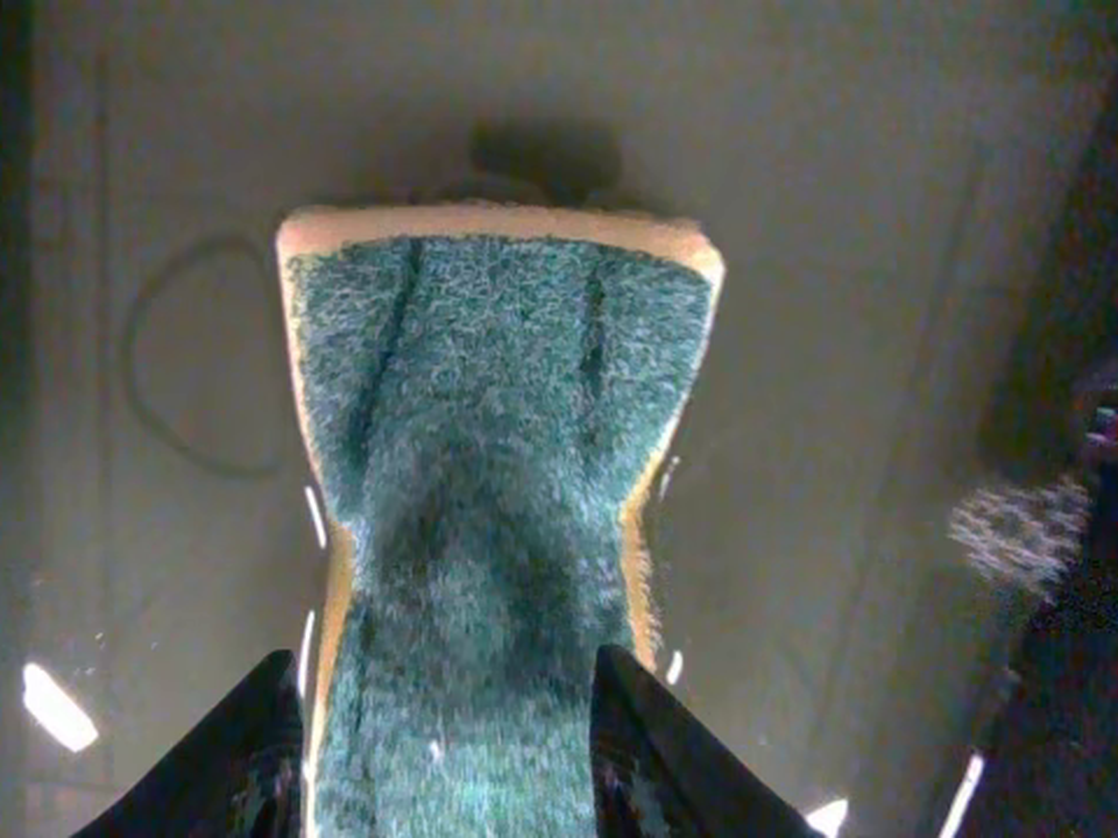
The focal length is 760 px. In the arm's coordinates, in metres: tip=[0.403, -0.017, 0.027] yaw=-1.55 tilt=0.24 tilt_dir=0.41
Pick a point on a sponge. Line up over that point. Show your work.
Sponge: at (499, 324)
Where the gripper would land: (445, 672)
Gap right in the image ≈ 0.006 m
Gap up in the image ≈ 0.045 m
Image right, in the arm's axes = (cos(yaw), sin(yaw)) = (cos(-1.55), sin(-1.55)) = (0.021, -1.000)
Image up, in the arm's axes = (-sin(yaw), cos(yaw)) = (1.000, 0.021)
Move = gap right × image right + gap up × image up = 0.006 × (0.021, -1.000) + 0.045 × (1.000, 0.021) = (0.045, -0.005) m
Target = tip + move = (0.403, -0.017) + (0.045, -0.005) = (0.448, -0.022) m
Length of the move = √(0.045² + (-0.005)²) = 0.045 m
Lined up to begin with (within 0.02 m)? 0.045 ≥ 0.02, so no
